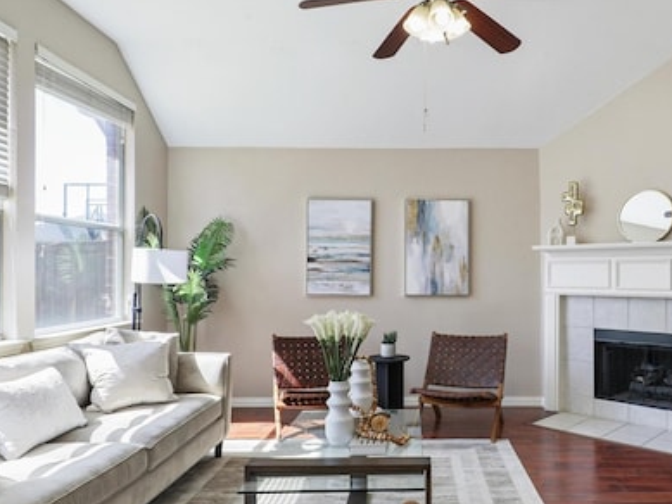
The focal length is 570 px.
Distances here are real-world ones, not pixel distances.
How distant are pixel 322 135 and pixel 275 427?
2.69 meters

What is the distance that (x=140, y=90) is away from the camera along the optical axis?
5222 millimetres

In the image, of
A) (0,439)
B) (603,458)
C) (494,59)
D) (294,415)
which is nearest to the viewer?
(0,439)

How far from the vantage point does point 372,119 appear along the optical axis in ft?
17.4

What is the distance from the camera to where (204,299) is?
5.27 meters

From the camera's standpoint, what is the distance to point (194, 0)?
4.11m

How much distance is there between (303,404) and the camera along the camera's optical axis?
452 centimetres

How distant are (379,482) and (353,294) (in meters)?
2.89

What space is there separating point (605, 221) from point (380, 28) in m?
2.50

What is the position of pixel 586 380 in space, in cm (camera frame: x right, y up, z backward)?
(228, -117, -491)

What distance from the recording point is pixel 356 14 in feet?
13.5

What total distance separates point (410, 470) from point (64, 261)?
300cm

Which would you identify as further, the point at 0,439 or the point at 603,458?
the point at 603,458

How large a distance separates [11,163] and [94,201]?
101 centimetres

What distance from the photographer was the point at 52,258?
423 centimetres

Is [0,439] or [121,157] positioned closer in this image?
[0,439]

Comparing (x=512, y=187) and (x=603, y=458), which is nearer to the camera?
(x=603, y=458)

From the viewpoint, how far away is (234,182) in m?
5.82

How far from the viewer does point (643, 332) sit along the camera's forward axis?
179 inches

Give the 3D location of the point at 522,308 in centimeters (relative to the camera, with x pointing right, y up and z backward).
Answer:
(182, -55, -537)

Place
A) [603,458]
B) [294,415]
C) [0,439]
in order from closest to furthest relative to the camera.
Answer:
1. [0,439]
2. [603,458]
3. [294,415]

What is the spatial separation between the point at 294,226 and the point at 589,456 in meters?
3.36

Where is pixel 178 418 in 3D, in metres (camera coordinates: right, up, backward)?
(-0.89, -0.97, -3.46)
